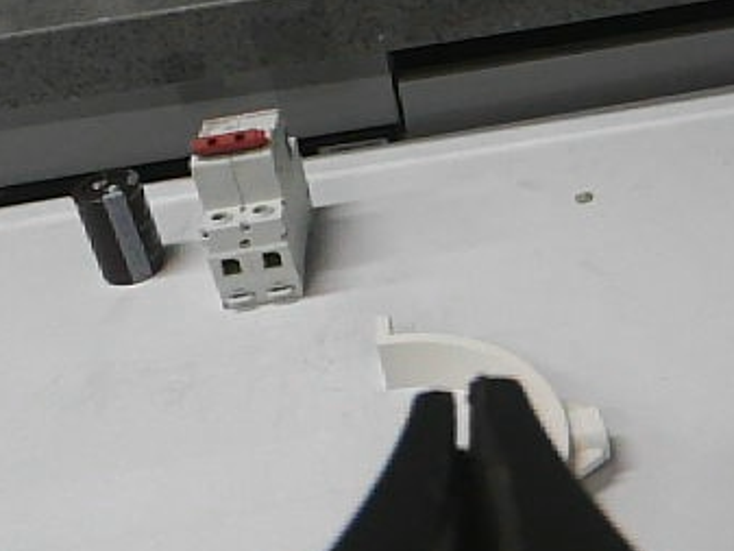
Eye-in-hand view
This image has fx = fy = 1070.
Which is the smaller physical object here, the black cylinder or the breaker? the black cylinder
To place the black cylinder at the breaker, which direction across the image would it travel, left or right? right
